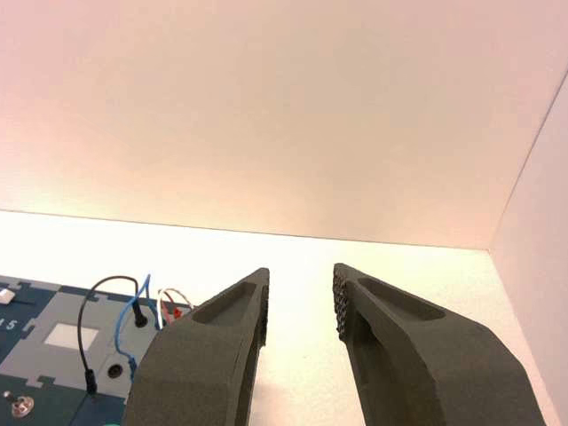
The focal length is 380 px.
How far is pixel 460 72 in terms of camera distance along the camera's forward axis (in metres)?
0.452

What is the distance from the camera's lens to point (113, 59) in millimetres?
481

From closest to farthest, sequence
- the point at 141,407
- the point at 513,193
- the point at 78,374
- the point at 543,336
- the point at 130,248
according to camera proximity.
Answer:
1. the point at 141,407
2. the point at 78,374
3. the point at 543,336
4. the point at 513,193
5. the point at 130,248

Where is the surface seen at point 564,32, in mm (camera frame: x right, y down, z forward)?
(309, -199, 418)

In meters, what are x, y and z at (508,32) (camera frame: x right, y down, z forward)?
(0.251, -0.202, 0.423)

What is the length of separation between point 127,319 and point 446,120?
45.0 cm

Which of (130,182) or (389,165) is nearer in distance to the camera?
(389,165)

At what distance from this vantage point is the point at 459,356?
0.074 metres

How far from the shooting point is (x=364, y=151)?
1.712 feet

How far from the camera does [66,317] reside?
396mm

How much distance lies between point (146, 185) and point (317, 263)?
0.294 metres

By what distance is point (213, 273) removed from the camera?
21.85 inches

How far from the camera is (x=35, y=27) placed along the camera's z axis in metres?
0.467

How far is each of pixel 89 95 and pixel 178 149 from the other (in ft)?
0.456

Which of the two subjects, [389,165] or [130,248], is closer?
[389,165]

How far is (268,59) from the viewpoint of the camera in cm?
46.3

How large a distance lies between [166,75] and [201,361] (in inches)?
19.01

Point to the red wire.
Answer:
(164, 308)
